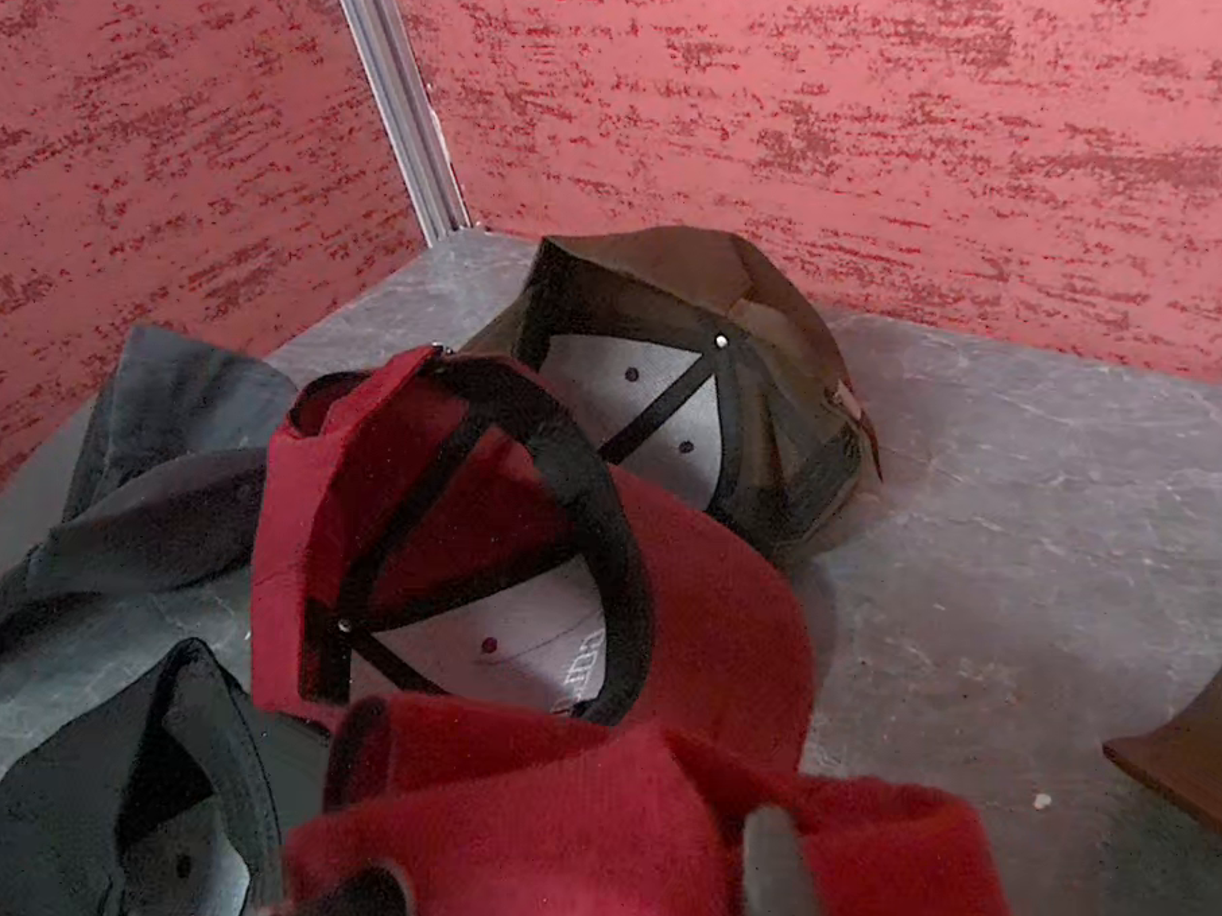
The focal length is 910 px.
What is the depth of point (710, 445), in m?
0.560
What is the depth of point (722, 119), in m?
0.663
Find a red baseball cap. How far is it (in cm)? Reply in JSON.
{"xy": [466, 563], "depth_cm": 47.6}
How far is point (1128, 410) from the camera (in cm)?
53.1
